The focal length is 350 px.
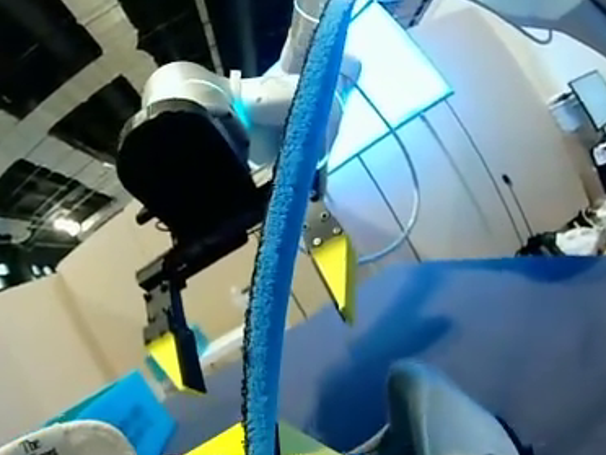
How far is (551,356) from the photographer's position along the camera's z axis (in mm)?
215

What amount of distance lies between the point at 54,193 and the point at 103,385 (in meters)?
4.99

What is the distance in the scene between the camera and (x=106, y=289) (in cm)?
219.6

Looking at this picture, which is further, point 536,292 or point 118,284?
point 118,284

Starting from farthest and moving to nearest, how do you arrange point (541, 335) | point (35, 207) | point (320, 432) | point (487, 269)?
point (35, 207), point (487, 269), point (320, 432), point (541, 335)

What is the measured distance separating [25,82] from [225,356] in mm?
4471

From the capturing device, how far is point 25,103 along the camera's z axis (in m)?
3.45

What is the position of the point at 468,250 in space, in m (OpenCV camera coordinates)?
(1.094, 0.109, 2.094)

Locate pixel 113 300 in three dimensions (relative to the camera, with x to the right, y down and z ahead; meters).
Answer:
(-1.375, 0.494, 2.190)

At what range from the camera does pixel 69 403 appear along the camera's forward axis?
175.3cm

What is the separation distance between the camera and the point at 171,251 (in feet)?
0.71

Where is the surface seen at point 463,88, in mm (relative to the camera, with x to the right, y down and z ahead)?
(1153, -1032, 2150)

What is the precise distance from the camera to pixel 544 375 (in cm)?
20.0

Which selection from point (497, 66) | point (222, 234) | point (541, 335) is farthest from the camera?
point (497, 66)

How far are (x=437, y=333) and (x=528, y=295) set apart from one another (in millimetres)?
126

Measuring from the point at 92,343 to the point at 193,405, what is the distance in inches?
83.38

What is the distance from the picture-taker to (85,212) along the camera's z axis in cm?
598.1

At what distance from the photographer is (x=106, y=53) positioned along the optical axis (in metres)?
3.77

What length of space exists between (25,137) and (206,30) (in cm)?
318.2

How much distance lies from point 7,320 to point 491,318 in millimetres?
2595

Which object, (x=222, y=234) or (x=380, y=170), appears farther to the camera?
(x=380, y=170)

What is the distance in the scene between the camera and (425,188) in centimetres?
212.0

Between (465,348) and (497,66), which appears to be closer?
(465,348)
